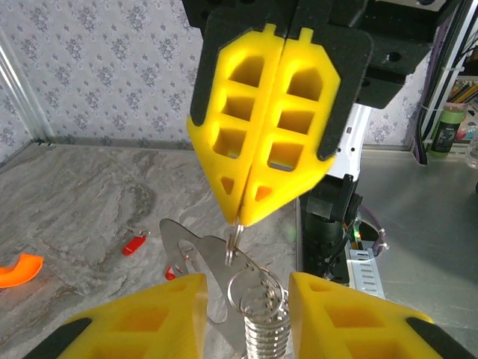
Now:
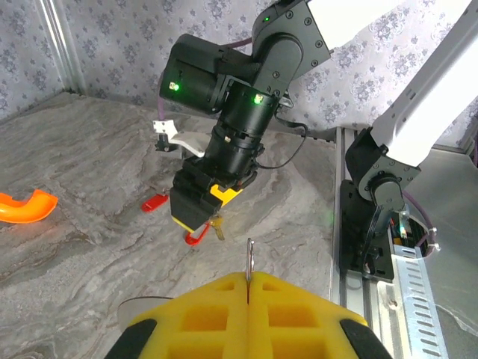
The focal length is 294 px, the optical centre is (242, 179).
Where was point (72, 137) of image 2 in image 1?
[47, 191]
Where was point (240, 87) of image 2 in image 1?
moved
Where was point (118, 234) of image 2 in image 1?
[104, 281]
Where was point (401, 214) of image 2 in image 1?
[354, 220]
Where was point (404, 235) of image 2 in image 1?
[358, 238]
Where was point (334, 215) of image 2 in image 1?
[297, 231]
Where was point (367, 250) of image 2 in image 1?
[325, 260]
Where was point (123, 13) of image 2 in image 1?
[79, 65]
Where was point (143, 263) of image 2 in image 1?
hidden
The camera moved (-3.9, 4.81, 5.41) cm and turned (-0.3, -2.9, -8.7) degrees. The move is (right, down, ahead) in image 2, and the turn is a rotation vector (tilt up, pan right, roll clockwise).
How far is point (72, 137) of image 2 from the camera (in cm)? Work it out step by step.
In image 1: (47, 191)
Lens distortion: small
With the camera's turn undone = (47, 191) rotated by (0.3, 2.9, 8.7) degrees = (68, 162)
Disparity in y = 162 - 137 = 25 px
Pixels from centre = 162 - 179 = -17 px
Depth = (focal length · move down - pixels from centre · move ahead) / disparity = (294 · 4.81 - (-17) · 5.41) / 25 = (1414.14 - (-91.97)) / 25 = 1506.11 / 25 = 60.2 cm
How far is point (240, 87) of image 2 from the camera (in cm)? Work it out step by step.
In image 1: it moved, so can't triangulate
Estimated depth ≈ 28.9 cm
